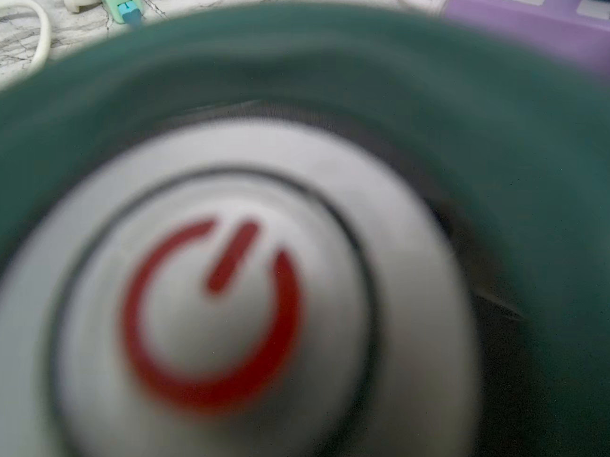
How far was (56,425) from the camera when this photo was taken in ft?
0.278

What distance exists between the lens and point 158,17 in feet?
0.912

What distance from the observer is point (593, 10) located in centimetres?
18.0

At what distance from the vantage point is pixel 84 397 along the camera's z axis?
0.089 metres

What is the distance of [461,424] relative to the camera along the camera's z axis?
0.293 ft

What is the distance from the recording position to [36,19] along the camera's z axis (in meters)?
0.278

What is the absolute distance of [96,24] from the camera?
26.6 cm

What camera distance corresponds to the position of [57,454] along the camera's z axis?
2.46 inches
